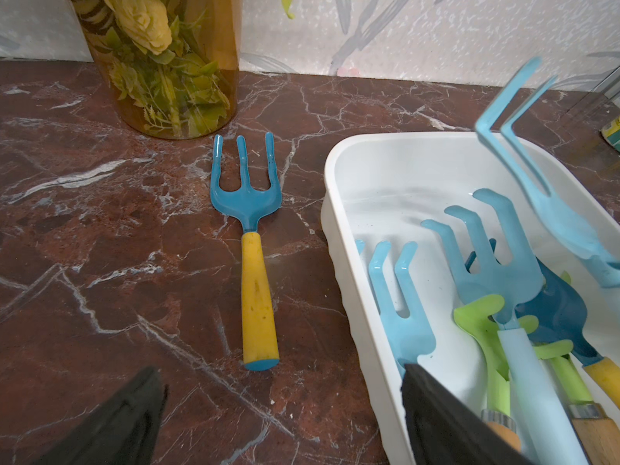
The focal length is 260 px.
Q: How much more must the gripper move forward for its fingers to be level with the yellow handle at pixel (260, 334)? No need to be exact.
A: Around 0.07 m to go.
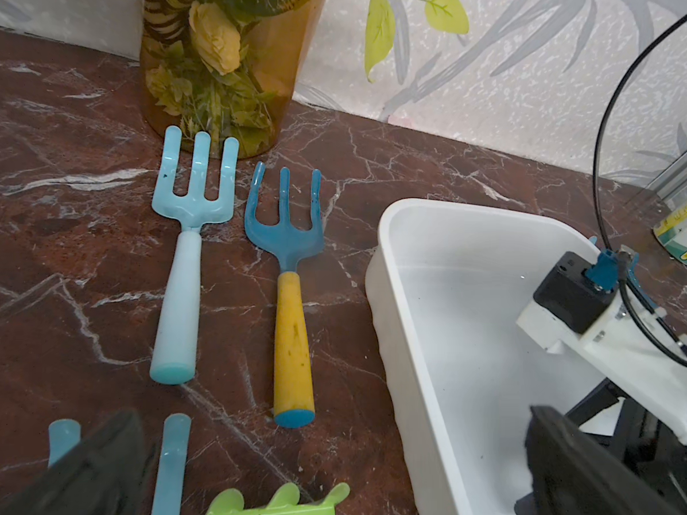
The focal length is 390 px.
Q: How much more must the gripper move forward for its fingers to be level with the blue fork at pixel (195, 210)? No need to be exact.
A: Around 0.22 m to go.
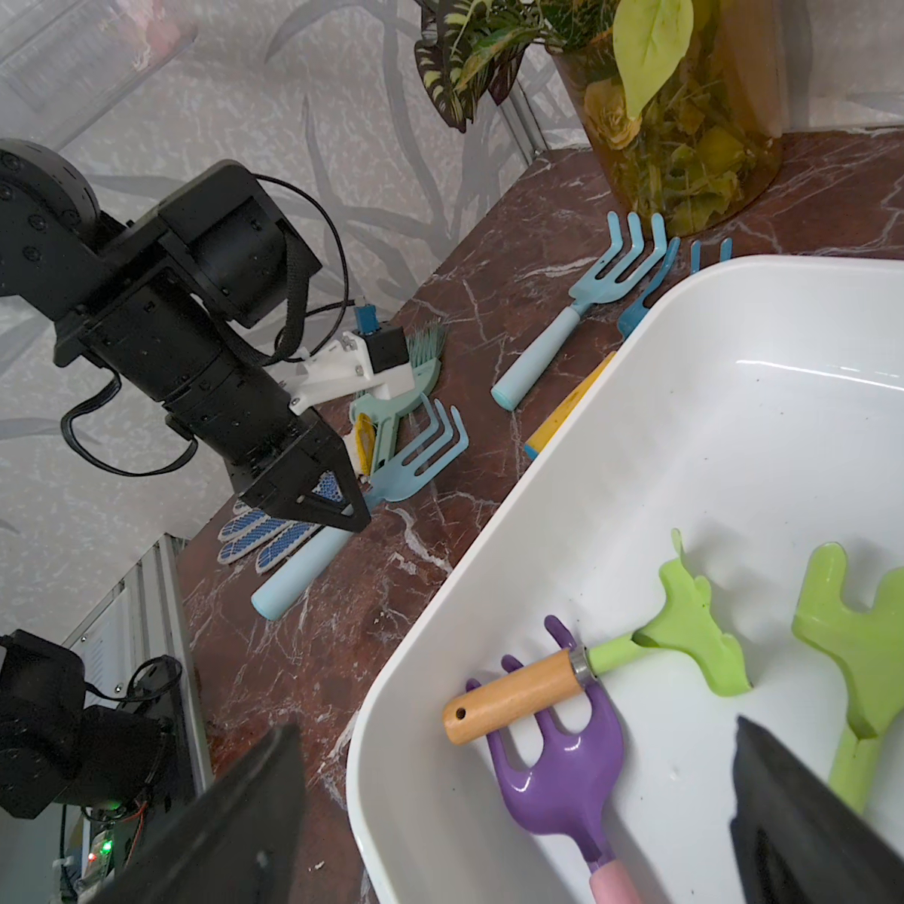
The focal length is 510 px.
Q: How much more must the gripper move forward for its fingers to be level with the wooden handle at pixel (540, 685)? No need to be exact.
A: Around 0.13 m to go.
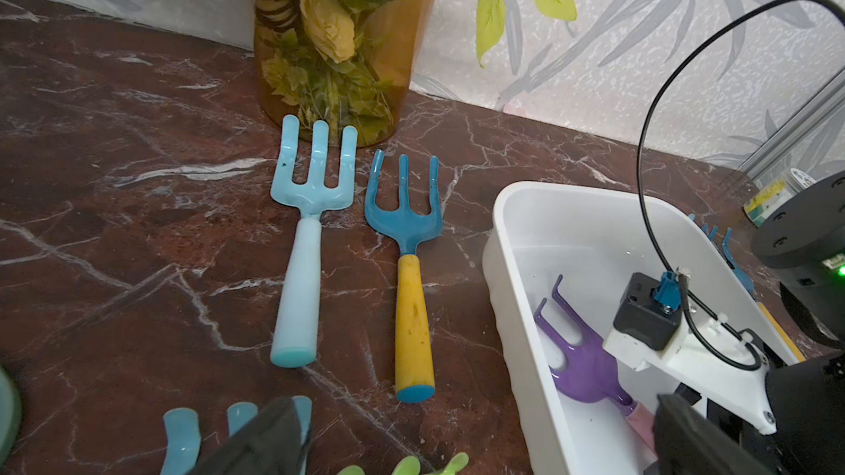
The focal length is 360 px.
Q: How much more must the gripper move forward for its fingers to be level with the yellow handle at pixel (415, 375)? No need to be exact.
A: Around 0.10 m to go.
